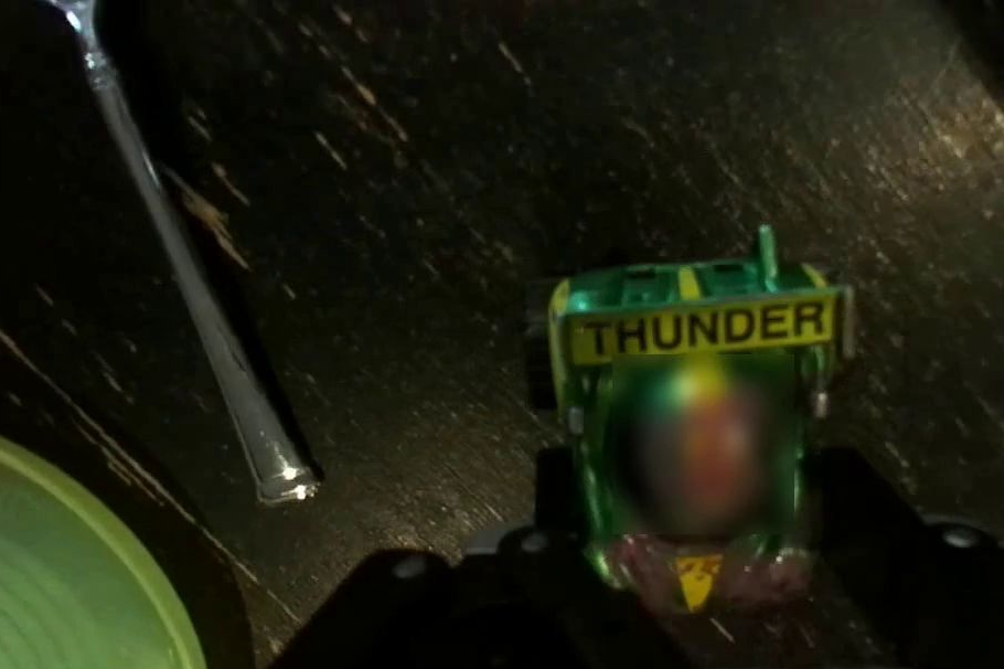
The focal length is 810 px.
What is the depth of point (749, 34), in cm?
18.9
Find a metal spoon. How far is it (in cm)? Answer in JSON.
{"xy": [286, 478], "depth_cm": 22.1}
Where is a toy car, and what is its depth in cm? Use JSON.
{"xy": [687, 354], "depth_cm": 14.4}
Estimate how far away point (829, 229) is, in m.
0.20
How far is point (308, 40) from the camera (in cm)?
19.3
